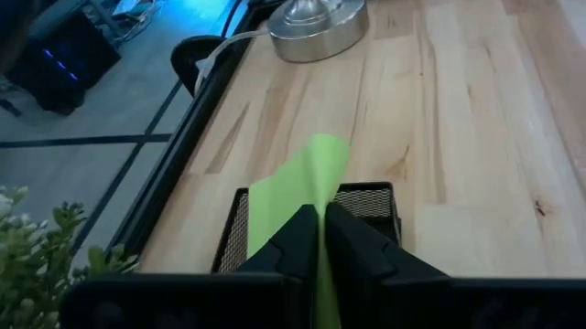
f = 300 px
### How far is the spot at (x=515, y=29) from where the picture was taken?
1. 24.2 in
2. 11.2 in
2.

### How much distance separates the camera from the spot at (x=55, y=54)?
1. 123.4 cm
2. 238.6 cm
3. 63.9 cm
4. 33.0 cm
2.

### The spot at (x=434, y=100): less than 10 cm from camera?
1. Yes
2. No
2.

